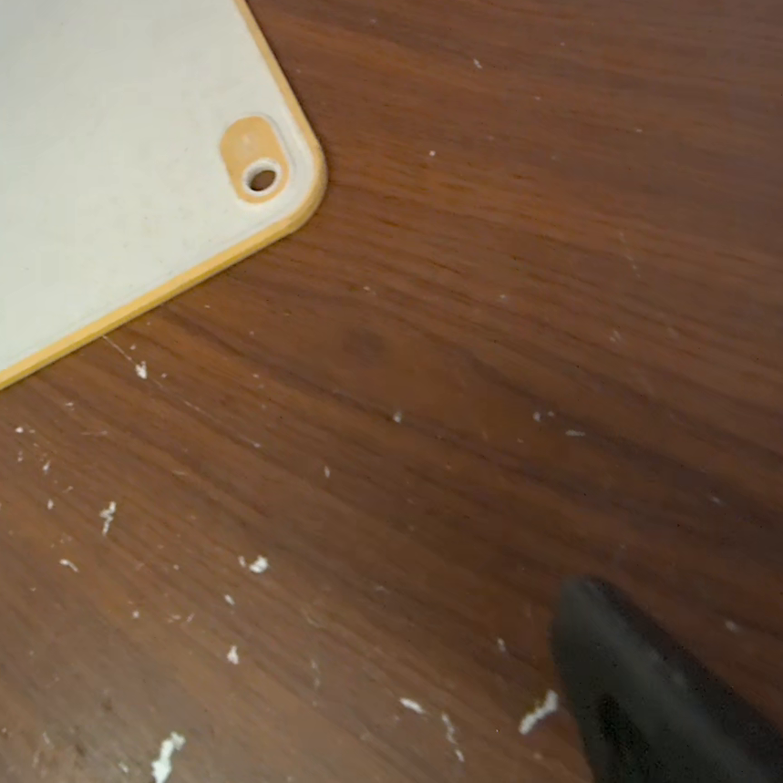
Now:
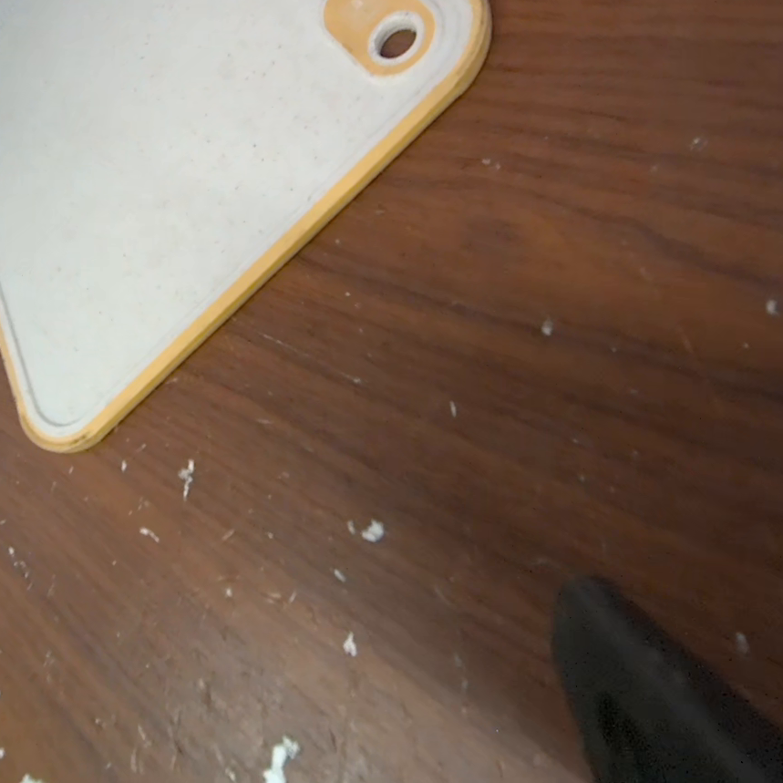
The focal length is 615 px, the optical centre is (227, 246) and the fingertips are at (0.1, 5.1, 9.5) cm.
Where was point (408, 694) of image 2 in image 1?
[274, 692]
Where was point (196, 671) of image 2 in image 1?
[101, 682]
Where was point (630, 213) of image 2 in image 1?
[457, 340]
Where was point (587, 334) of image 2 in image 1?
[423, 424]
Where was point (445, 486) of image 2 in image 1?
[315, 530]
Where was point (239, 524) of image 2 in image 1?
[150, 557]
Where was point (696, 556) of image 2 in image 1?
[478, 585]
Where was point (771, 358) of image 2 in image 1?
[533, 451]
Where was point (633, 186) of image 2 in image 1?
[461, 321]
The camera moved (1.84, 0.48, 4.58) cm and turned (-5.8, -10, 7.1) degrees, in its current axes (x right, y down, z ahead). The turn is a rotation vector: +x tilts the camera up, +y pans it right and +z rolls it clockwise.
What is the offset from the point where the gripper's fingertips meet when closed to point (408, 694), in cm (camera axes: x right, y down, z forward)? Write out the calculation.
Same point in image 1: (274, 692)
Lens distortion: small
Corrected for the turn = (274, 692) rotated by (5.8, 10, -7.1) degrees = (428, 602)
Parallax in y = 602 - 694 = -92 px
Pixels from centre = 602 - 246 = 356 px
Depth = (focal length * move down - pixels from centre * move ahead) / parallax = (615 * 0.48 - 356 * 4.58) / (-92) = (295.2 - 1630.48) / (-92) = -1335.28 / (-92) = 14.5 cm
Right of the camera ≈ 4.3 cm
Down from the camera ≈ 9.8 cm
From the fingertips = (right, down, depth) - fingertips = (4.3, 9.8, 14.5) - (0.1, 5.1, 9.5) = (4.2, 4.7, 5.0) cm
Would the fingertips close on that exact spot? no
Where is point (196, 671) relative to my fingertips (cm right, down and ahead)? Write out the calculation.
Same point in image 1: (101, 682)
Lens distortion: small
Corrected for the turn = (101, 682) rotated by (5.8, 10, -7.1) degrees = (261, 595)
Parallax in y = 595 - 671 = -76 px
Pixels from centre = 595 - 246 = 349 px
Depth = (focal length * move down - pixels from centre * move ahead) / parallax = (615 * 0.48 - 349 * 4.58) / (-76) = (295.2 - 1598.42) / (-76) = -1303.22 / (-76) = 17.1 cm
Right of the camera ≈ -0.9 cm
Down from the camera ≈ 11.1 cm
From the fingertips = (right, down, depth) - fingertips = (-0.9, 11.1, 17.1) - (0.1, 5.1, 9.5) = (-1.0, 6.0, 7.6) cm
Would the fingertips close on that exact spot? no
